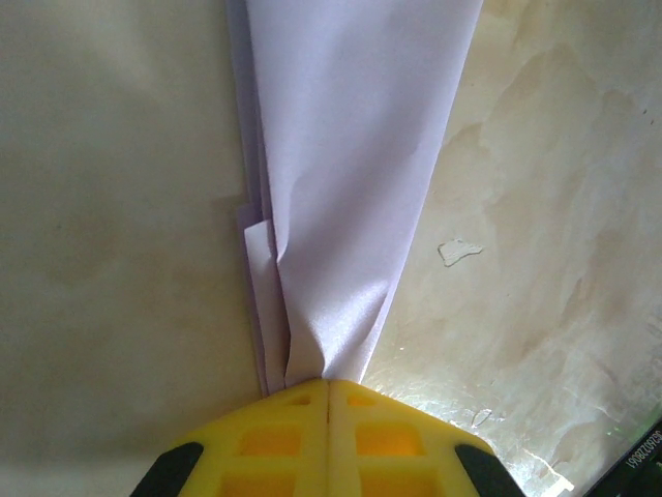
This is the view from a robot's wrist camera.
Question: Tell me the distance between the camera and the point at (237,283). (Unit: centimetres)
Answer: 7.2

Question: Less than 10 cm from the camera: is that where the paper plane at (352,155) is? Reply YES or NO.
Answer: YES

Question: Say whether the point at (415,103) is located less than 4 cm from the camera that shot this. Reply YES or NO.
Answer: NO

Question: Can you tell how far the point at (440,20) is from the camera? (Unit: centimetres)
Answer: 7.5

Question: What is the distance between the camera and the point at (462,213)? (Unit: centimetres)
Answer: 9.9

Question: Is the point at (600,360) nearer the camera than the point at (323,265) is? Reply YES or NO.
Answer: NO

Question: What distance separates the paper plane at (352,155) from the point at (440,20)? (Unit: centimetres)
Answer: 3.0

